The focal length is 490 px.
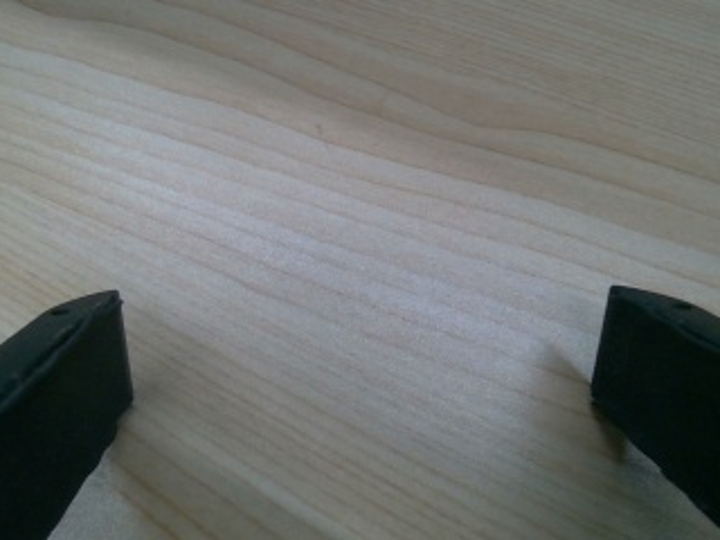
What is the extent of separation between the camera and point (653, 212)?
0.124 meters

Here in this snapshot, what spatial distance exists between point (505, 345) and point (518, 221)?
0.032 m

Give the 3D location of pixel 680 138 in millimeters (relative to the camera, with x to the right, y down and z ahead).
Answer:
(84, -35, 136)

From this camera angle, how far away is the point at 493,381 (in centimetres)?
10.2

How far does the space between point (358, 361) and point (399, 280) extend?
21mm

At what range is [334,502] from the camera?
0.088 metres

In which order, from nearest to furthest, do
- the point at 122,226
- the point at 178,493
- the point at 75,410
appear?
1. the point at 75,410
2. the point at 178,493
3. the point at 122,226

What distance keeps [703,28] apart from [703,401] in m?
0.138

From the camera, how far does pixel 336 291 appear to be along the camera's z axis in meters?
0.108

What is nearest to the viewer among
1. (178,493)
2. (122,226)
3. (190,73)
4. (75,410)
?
(75,410)

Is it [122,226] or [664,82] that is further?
[664,82]

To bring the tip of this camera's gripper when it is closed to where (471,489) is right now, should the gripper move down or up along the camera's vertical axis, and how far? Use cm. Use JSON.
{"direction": "down", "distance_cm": 3.2}

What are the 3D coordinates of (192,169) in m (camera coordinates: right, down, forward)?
(-0.042, -0.025, 0.119)

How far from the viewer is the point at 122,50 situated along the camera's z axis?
0.136 m

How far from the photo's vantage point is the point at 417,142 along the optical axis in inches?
5.05

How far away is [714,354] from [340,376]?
60mm

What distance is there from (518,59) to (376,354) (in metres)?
0.099

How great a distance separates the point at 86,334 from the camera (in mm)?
66

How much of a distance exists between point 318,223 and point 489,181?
44 millimetres

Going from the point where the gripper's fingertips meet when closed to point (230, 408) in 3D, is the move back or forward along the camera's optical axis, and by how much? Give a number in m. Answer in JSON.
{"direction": "back", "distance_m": 0.018}

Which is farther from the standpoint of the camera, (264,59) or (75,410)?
(264,59)

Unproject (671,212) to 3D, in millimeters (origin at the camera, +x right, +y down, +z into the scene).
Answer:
(75, -14, 125)

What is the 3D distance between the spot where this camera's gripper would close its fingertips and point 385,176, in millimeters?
34

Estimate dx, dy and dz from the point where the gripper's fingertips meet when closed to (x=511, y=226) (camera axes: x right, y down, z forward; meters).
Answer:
(0.037, -0.019, 0.006)

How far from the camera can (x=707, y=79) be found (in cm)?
14.7

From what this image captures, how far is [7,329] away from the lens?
97 mm

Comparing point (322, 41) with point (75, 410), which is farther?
point (322, 41)
